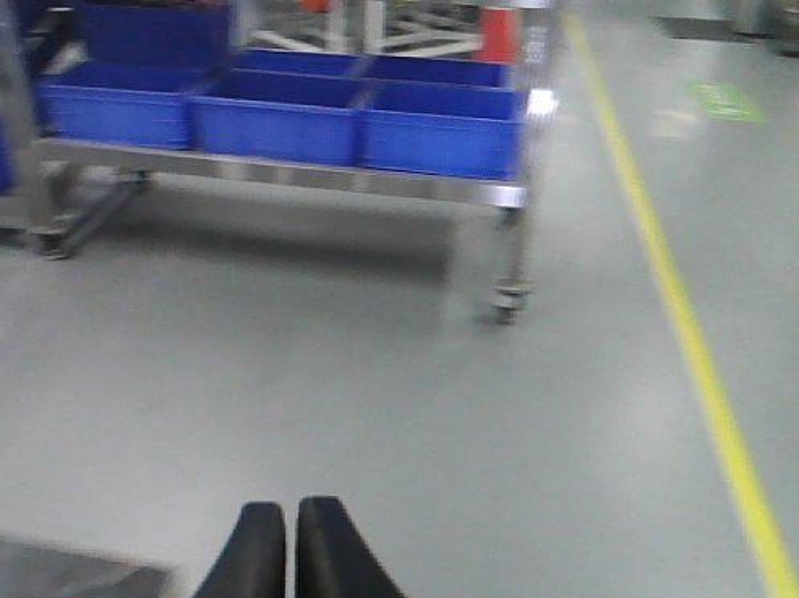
Prompt: Measure the width of the blue bin at x=425, y=128 from the image.
Response: The blue bin at x=425, y=128 has a width of 0.40 m.

Prompt: Give me the range from the camera to the blue bin at x=425, y=128.
Response: From where the picture was taken, the blue bin at x=425, y=128 is about 2.08 m away.

